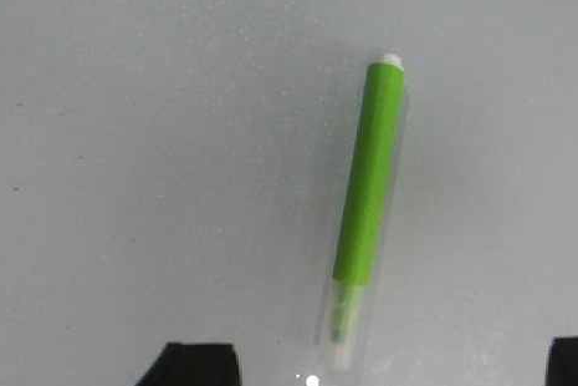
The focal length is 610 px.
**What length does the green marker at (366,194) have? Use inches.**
Approx. 5 inches.

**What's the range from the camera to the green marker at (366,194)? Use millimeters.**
Approx. 251 millimeters.

